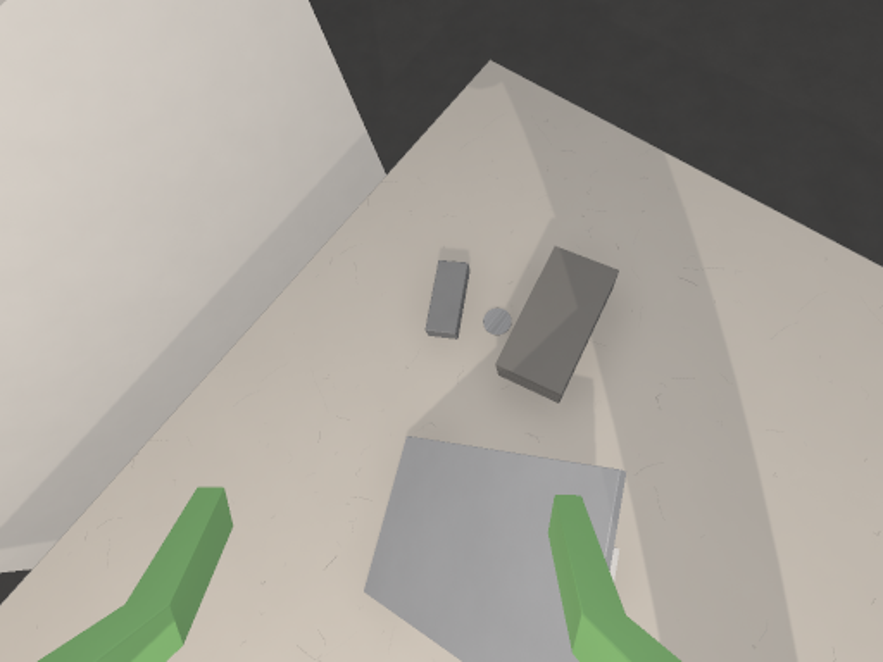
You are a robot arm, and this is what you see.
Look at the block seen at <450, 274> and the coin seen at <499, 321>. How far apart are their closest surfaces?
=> Approximately 1.9 centimeters
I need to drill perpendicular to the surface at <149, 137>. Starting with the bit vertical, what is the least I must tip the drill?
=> Approximately 90°
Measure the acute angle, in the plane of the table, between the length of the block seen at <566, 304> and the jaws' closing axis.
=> Approximately 63°
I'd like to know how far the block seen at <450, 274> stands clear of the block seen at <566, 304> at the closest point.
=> Approximately 4.5 centimeters
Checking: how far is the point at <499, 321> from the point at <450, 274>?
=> Approximately 5.7 centimeters
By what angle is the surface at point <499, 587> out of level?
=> Approximately 45°
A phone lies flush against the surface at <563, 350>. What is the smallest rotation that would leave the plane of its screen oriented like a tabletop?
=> Approximately 0°
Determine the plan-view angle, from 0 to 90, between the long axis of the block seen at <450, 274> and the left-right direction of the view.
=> Approximately 80°
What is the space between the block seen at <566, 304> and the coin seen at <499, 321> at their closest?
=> Approximately 0.9 centimeters
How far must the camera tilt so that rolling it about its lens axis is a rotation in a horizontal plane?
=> Approximately 20°
